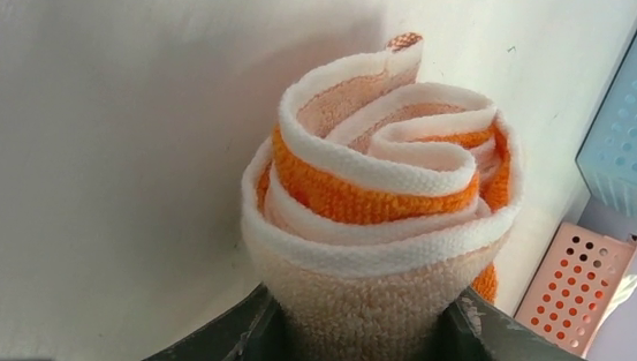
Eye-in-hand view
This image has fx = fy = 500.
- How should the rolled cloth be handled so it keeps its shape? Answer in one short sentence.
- Grip it gently around the outside so the roll doesn't come undone.
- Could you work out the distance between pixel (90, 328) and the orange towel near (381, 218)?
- 75 mm
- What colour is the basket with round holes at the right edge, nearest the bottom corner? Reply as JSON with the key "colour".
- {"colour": "pink"}
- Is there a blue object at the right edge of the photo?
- Yes, there is.
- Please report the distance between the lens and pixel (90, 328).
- 119 mm
